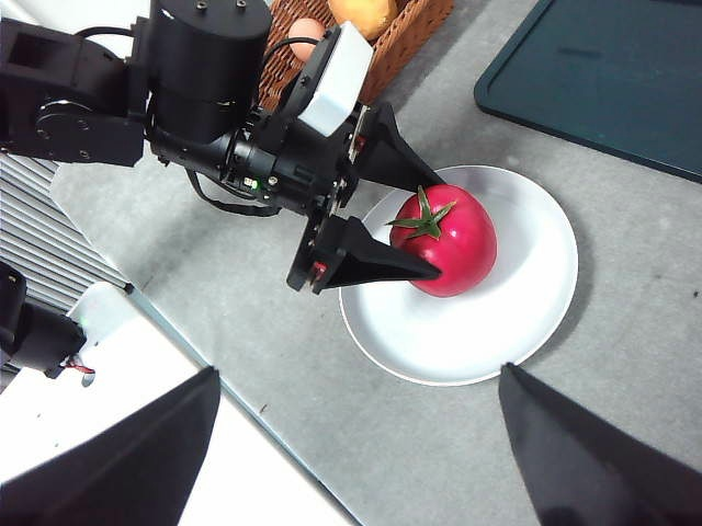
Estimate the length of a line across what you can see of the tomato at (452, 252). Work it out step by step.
Physical size ~ 7.7 cm
Opposite edges: (420, 191), (471, 288)
Size in pixels = sqrt((471 - 420)**2 + (288 - 191)**2) = 110 px
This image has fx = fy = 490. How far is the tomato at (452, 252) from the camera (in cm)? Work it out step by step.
Distance from the camera = focal length * physical size / size in pixels = 490 * 7.7 / 110 = 34.3 cm
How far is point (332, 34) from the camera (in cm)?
26.7
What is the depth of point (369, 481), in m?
0.357
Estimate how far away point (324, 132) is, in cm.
27.3
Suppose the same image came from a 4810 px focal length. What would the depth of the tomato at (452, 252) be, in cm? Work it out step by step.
Distance from the camera = focal length * physical size / size in pixels = 4810 * 7.7 / 110 = 336.7 cm
